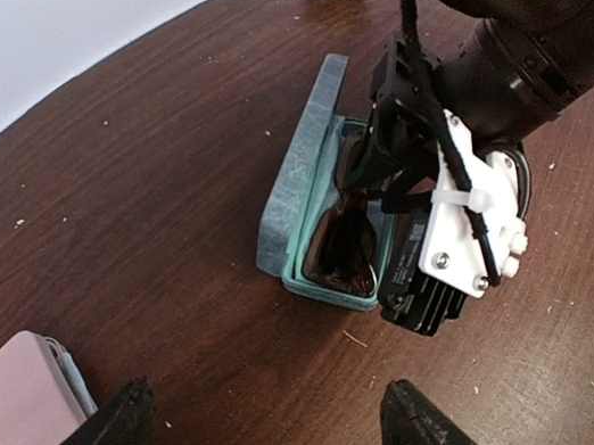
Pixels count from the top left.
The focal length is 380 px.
Question: How far left or right of the fingertips is the pink case at column 33, row 409? Measure in mm.
Answer: left by 143 mm

Question: How far left or right of the fingertips is the teal case at column 296, row 280? Measure in mm.
Answer: right by 18 mm

Question: Is the teal case at column 296, row 280 still farther away than 80 mm along the line the tool tip is pointing? Return a boolean.
Answer: true

Question: depth from camera for the pink case at column 33, row 409
Measure in mm.
Answer: approx. 182 mm

